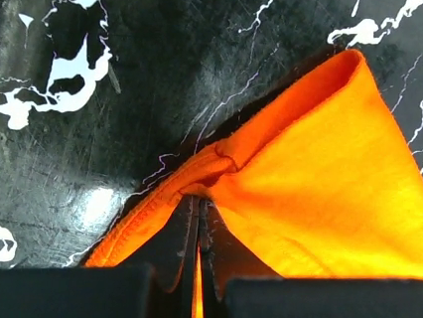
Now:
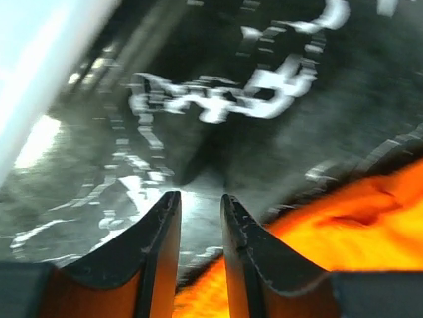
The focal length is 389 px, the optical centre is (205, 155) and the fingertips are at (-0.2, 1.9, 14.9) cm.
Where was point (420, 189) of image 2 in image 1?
[256, 145]
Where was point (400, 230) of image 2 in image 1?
[245, 189]
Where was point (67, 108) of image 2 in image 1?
out of view
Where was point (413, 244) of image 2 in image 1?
[259, 201]
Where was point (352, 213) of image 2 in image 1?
[198, 184]
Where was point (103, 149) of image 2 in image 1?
out of view
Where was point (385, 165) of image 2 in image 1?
[223, 128]
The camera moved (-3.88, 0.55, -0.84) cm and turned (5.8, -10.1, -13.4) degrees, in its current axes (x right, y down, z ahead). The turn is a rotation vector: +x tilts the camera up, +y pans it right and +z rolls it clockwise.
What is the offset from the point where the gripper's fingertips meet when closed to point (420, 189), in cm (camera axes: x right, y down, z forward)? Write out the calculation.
In image 1: (256, 145)
Lens distortion: small
With the camera's turn undone = (256, 145) rotated by (-5.8, 10.1, 13.4) degrees = (324, 205)
Parallax in x = 324 - 420 = -96 px
Pixels from centre = 324 - 205 = 119 px
Depth = (focal length * move right - pixels from centre * move ahead) / parallax = (389 * (-3.88) - 119 * (-0.84)) / (-96) = (-1509.32 - (-99.96)) / (-96) = -1409.36 / (-96) = 14.7 cm
Right of the camera = (x - centre x) * depth / focal length = (420 - 205) * 14.7 / 389 = 8.1 cm
Down from the camera = (y - centre y) * depth / focal length = (189 - 155) * 14.7 / 389 = 1.3 cm
Offset = (right, down, depth) - fingertips = (8.1, 1.3, 14.7) - (-0.2, 1.9, 14.9) = (8.3, -0.6, -0.2) cm
Between the fingers? no
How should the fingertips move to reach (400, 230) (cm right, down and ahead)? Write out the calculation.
In image 1: (245, 189)
Lens distortion: small
With the camera's turn undone = (245, 189) rotated by (-5.8, 10.1, 13.4) degrees = (303, 248)
Parallax in x = 303 - 400 = -97 px
Pixels from centre = 303 - 205 = 98 px
Depth = (focal length * move right - pixels from centre * move ahead) / parallax = (389 * (-3.88) - 98 * (-0.84)) / (-97) = (-1509.32 - (-82.32)) / (-97) = -1427 / (-97) = 14.7 cm
Right of the camera = (x - centre x) * depth / focal length = (400 - 205) * 14.7 / 389 = 7.4 cm
Down from the camera = (y - centre y) * depth / focal length = (230 - 155) * 14.7 / 389 = 2.8 cm
Offset = (right, down, depth) - fingertips = (7.4, 2.8, 14.7) - (-0.2, 1.9, 14.9) = (7.6, 0.9, -0.2) cm
Between the fingers? no
